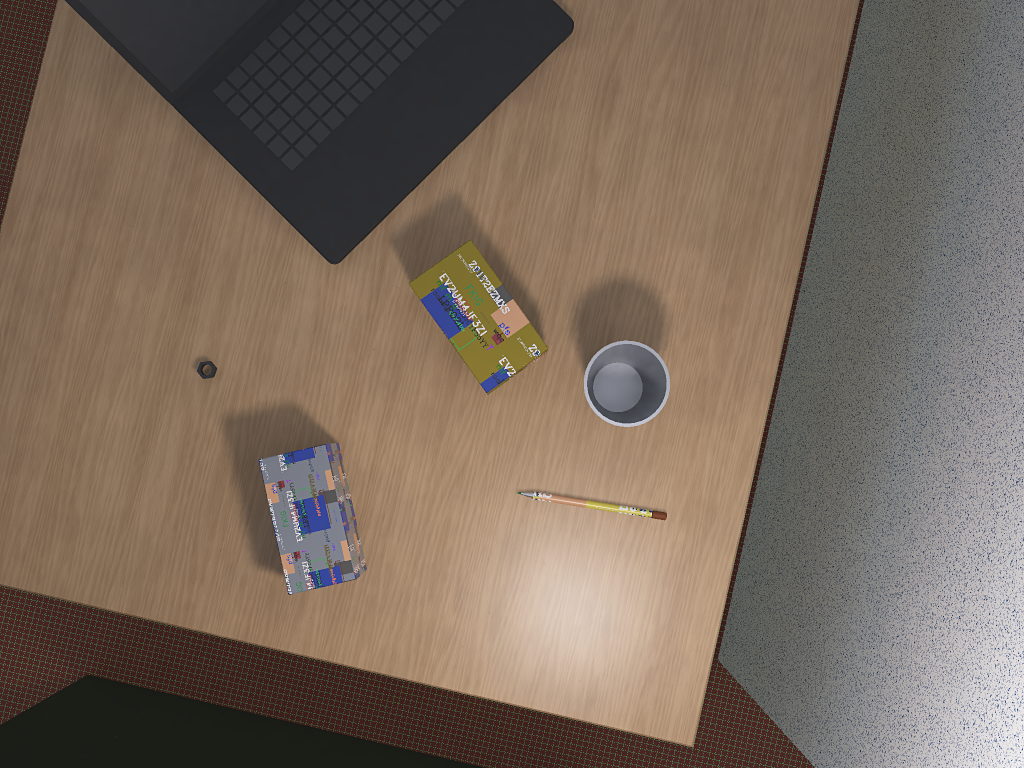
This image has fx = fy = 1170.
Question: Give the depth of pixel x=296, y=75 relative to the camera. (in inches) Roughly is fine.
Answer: 45in

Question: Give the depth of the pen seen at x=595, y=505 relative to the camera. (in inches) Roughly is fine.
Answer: 45in

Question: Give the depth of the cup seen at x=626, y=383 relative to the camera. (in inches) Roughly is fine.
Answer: 45in

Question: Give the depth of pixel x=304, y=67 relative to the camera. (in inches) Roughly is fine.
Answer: 45in

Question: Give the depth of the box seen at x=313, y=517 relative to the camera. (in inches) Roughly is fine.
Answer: 42in

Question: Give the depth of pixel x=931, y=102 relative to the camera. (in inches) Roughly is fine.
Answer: 53in

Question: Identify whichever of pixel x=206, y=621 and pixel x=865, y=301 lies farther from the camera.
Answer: pixel x=865, y=301

